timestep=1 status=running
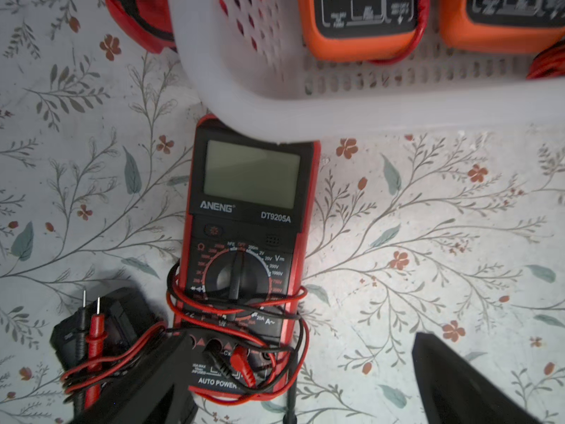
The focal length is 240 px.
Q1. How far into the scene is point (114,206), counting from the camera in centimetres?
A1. 20.7 centimetres

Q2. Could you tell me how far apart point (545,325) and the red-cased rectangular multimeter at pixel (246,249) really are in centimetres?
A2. 25.0 centimetres

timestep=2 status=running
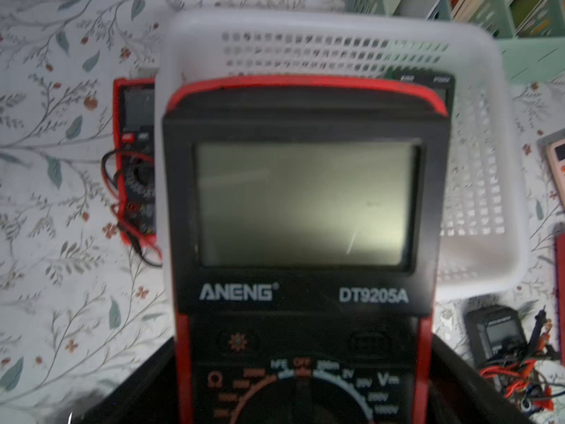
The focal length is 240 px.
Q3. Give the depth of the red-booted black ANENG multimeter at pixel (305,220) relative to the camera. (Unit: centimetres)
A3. 6.1 centimetres

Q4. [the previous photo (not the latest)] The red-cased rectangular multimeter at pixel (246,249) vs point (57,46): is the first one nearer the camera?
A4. Yes

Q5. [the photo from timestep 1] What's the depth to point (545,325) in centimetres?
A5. 18.1 centimetres

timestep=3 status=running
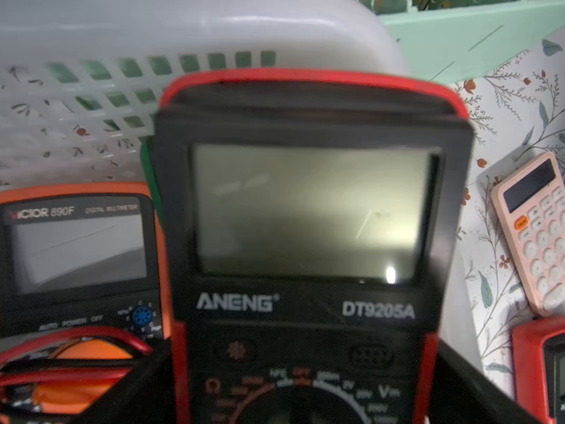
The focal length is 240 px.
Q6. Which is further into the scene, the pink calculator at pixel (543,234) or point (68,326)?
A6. The pink calculator at pixel (543,234)

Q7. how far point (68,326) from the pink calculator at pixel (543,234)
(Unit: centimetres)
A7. 37.2 centimetres

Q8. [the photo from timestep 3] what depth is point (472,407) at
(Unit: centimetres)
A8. 6.0 centimetres

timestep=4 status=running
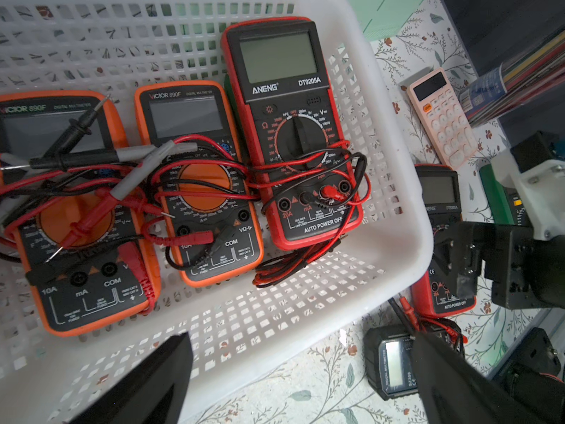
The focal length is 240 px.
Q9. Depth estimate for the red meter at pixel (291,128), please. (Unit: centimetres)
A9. 20.8 centimetres

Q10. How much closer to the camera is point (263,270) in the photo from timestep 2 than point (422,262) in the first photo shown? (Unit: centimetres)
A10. 12.4 centimetres

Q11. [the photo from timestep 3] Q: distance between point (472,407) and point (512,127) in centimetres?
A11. 29.0 centimetres

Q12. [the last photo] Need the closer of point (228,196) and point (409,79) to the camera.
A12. Point (228,196)

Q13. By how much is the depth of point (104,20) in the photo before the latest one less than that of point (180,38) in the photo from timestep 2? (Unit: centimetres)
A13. 14.4 centimetres

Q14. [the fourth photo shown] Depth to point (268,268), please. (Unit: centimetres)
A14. 23.5 centimetres

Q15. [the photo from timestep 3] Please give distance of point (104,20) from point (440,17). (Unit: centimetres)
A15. 14.7 centimetres

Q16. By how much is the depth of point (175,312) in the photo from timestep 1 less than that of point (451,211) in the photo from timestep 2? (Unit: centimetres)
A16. 12.3 centimetres

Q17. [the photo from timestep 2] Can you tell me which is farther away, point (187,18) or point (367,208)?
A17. Point (187,18)

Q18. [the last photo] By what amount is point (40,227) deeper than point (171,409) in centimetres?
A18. 9.3 centimetres

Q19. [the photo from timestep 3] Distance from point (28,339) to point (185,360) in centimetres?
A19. 10.0 centimetres

